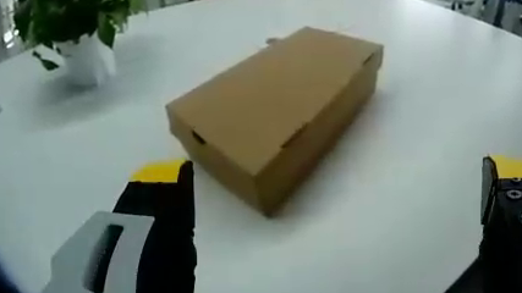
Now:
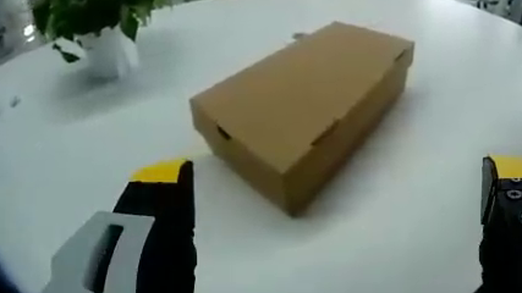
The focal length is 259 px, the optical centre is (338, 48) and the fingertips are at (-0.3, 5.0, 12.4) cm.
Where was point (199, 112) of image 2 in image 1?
[175, 118]
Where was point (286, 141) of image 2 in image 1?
[258, 144]
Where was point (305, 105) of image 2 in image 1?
[275, 109]
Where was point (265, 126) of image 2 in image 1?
[238, 130]
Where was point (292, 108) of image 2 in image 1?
[263, 112]
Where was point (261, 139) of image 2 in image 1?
[233, 143]
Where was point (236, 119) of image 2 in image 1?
[210, 123]
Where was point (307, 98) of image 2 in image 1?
[277, 102]
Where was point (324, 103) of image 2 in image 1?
[294, 106]
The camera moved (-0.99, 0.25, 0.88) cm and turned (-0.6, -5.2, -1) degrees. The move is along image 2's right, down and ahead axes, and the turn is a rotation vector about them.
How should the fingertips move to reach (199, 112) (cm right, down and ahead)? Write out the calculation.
In image 1: (175, 118)
Lens distortion: too large to triangulate
Depth by eye ≈ 24.7 cm
Right of the camera ≈ -15.1 cm
Down from the camera ≈ 7.1 cm
Offset = (right, down, depth) - fingertips = (-15.1, 7.1, 24.7) - (-0.3, 5.0, 12.4) = (-14.8, 2.1, 12.3) cm
Between the fingers? no
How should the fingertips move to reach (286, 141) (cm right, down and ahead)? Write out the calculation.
In image 1: (258, 144)
Lens distortion: too large to triangulate
Depth by eye ≈ 21.5 cm
Right of the camera ≈ -4.6 cm
Down from the camera ≈ 8.3 cm
Offset = (right, down, depth) - fingertips = (-4.6, 8.3, 21.5) - (-0.3, 5.0, 12.4) = (-4.3, 3.3, 9.1) cm
Between the fingers? no
